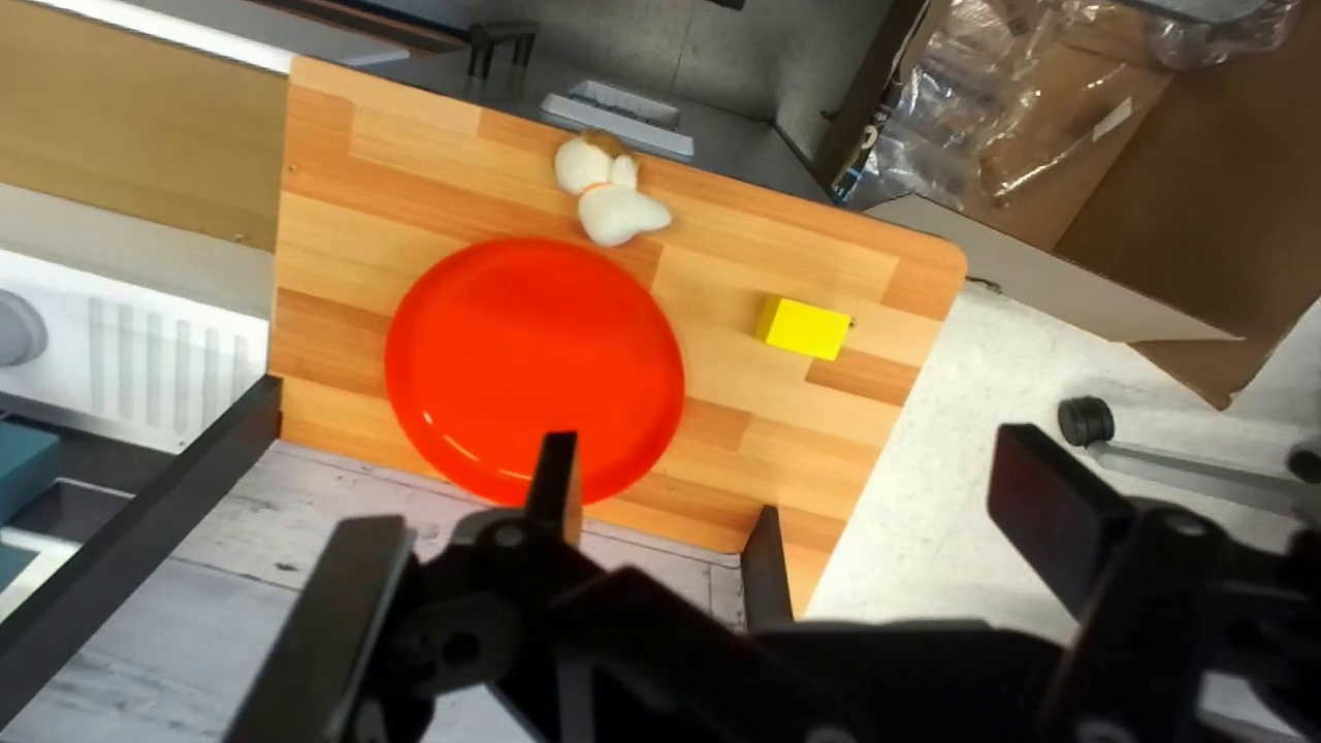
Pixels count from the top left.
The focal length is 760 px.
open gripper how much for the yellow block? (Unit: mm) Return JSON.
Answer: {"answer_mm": 30}
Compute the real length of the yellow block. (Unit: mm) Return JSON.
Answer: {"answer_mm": 51}
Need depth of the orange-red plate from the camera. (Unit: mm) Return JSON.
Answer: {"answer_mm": 479}
